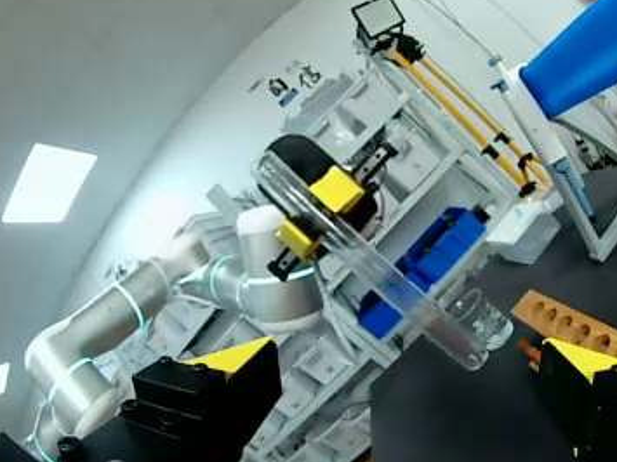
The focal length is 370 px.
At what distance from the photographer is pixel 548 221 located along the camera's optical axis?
1.839 feet

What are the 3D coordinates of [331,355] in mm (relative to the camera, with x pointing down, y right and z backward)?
(712, 104, -2034)

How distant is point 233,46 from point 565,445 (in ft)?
9.361

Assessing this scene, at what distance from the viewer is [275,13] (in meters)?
2.459

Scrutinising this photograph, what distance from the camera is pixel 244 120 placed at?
102.81 inches

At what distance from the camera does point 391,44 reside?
1729mm

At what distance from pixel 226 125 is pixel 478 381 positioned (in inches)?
100.38

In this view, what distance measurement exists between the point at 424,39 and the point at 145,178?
243.0cm

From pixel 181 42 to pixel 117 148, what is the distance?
0.866m

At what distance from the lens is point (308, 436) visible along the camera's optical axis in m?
2.201

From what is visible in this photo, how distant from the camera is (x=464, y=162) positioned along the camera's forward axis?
2213mm

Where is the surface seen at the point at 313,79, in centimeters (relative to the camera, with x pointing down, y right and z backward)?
(-108.7, -0.4, -250.2)

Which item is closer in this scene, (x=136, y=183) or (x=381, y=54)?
(x=381, y=54)

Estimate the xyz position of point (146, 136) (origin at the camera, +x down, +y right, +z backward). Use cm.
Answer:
(-67.5, -126.7, -254.0)

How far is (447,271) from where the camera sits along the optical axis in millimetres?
1799

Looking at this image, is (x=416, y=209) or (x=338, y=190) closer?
(x=338, y=190)

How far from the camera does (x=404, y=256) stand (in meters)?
2.347

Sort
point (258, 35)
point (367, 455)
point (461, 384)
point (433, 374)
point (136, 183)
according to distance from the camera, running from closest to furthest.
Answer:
point (461, 384), point (433, 374), point (367, 455), point (258, 35), point (136, 183)

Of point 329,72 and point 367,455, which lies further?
point 329,72

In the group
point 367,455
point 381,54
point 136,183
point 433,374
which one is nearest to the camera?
point 433,374

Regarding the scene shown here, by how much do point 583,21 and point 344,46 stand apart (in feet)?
8.332

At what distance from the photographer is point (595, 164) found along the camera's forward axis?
2034mm

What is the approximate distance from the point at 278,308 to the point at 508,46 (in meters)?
2.746
